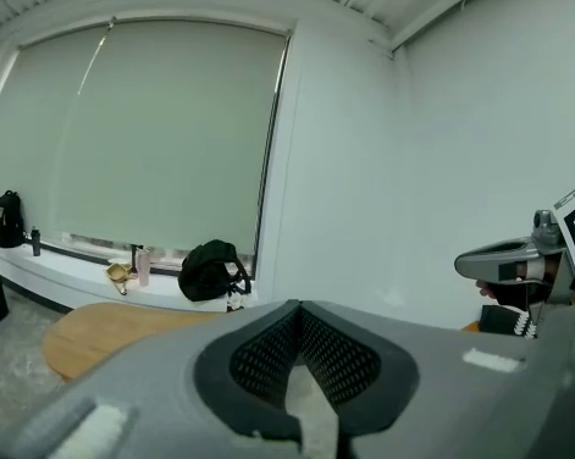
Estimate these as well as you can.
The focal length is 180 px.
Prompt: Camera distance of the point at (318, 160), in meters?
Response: The point at (318, 160) is at a depth of 1.169 m.

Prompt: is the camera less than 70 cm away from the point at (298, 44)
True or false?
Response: False.

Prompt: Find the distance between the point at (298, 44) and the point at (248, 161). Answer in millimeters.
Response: Between the point at (298, 44) and the point at (248, 161), the distance is 1006 mm.

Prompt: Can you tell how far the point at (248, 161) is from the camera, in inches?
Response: The point at (248, 161) is at a depth of 49.7 in.

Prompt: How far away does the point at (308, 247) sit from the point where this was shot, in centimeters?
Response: From the lens, the point at (308, 247) is about 123.8 cm away.

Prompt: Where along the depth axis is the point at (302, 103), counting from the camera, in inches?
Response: From the viewpoint of this photo, the point at (302, 103) is 42.7 in away.

